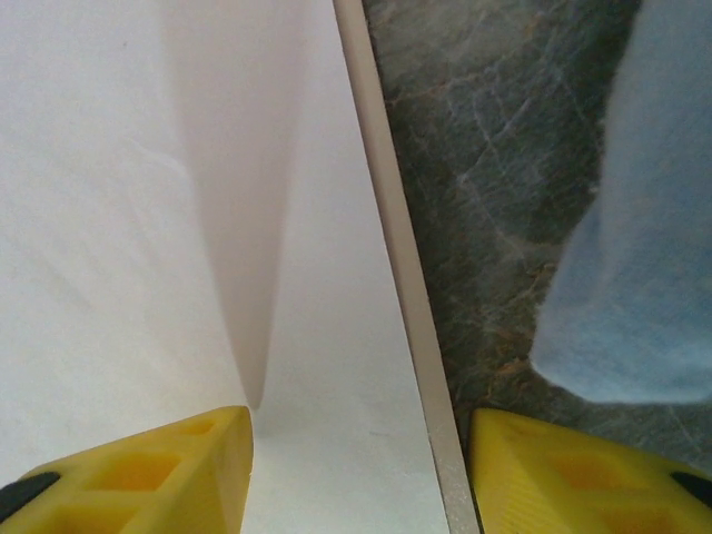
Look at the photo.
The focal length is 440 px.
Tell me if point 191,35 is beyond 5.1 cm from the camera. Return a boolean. True
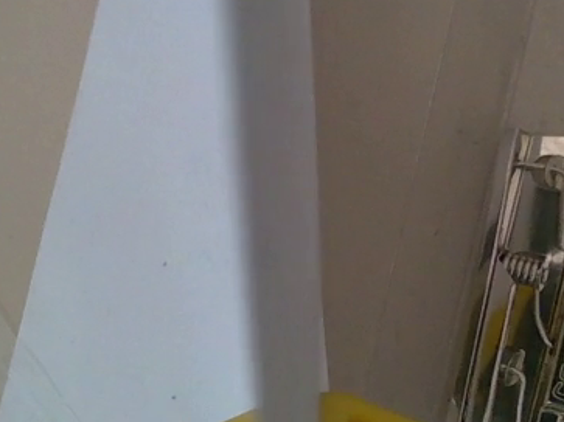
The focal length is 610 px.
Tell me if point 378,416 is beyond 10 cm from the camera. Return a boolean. False
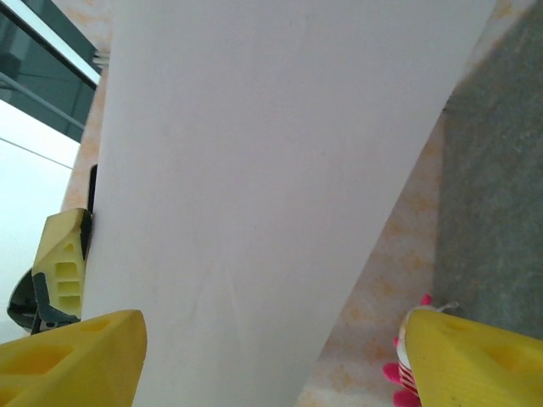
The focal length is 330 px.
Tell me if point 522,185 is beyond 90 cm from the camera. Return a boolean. False
